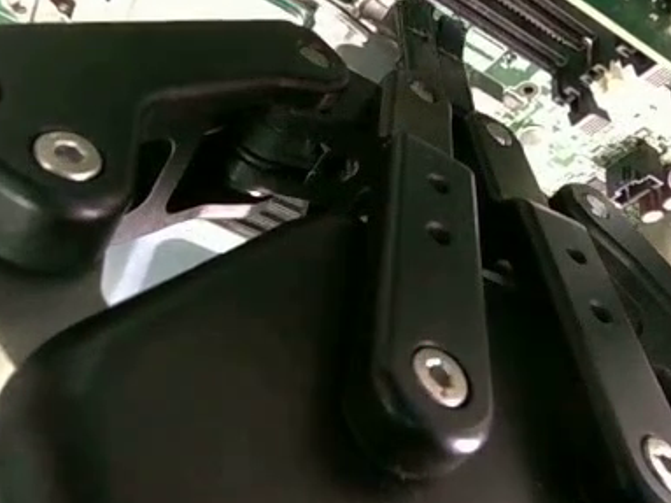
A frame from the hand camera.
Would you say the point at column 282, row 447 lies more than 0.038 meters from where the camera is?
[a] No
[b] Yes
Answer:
[b] Yes
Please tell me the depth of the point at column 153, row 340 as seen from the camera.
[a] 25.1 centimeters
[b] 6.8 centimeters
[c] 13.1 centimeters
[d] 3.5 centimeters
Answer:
[b] 6.8 centimeters
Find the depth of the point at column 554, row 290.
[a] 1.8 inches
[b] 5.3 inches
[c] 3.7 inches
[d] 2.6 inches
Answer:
[c] 3.7 inches
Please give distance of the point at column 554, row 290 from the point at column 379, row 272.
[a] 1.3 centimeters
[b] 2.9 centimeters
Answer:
[b] 2.9 centimeters
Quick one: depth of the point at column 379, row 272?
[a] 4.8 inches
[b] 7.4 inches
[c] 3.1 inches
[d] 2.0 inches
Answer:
[c] 3.1 inches
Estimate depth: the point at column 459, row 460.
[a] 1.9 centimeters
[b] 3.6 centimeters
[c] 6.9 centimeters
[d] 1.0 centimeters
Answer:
[c] 6.9 centimeters
